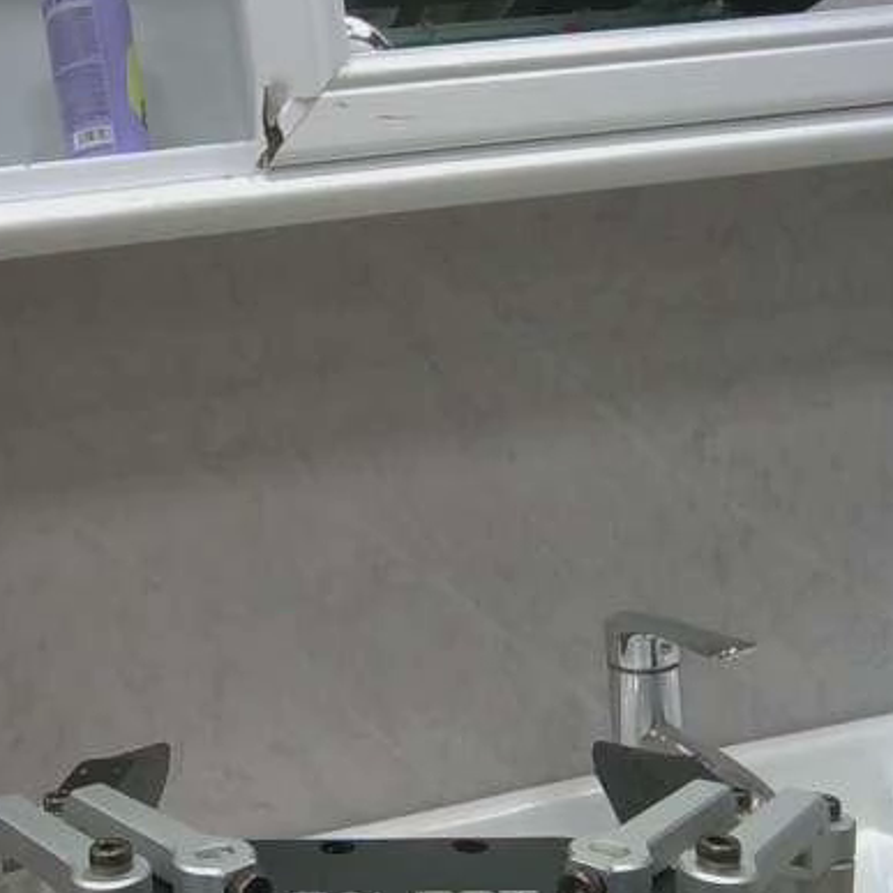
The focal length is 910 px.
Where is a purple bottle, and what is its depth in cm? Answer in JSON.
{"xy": [88, 21], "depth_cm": 44.6}
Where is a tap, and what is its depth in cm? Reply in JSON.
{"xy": [642, 644], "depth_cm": 51.0}
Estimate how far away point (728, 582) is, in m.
0.619
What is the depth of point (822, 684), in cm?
63.8
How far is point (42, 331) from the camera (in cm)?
53.4
